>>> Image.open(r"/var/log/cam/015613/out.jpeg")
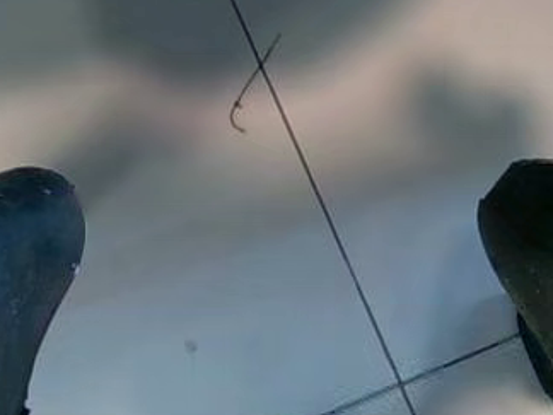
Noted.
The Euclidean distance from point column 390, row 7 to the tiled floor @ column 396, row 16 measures 0.5 inches.
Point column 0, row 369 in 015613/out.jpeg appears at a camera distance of 2.9 inches.
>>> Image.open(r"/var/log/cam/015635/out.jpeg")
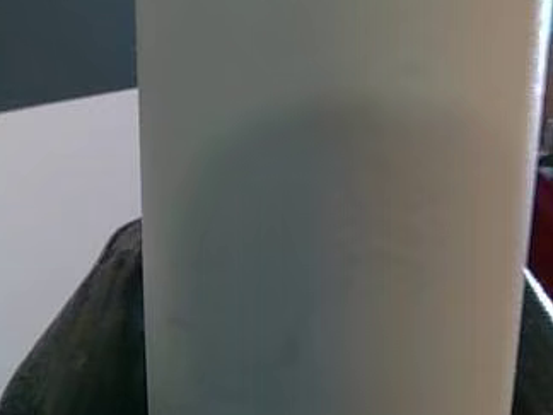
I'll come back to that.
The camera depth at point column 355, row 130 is 2.2 inches.
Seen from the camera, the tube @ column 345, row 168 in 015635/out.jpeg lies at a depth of 2.2 inches.
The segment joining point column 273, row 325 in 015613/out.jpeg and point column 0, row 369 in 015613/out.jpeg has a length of 23.7 inches.
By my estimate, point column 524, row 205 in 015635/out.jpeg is 2.4 inches from the camera.
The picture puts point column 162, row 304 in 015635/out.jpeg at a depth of 2.4 inches.
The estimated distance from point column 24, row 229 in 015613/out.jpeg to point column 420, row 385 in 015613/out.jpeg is 24.4 inches.
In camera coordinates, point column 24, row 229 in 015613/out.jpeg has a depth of 3.2 inches.
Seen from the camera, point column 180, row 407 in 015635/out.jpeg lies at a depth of 2.4 inches.
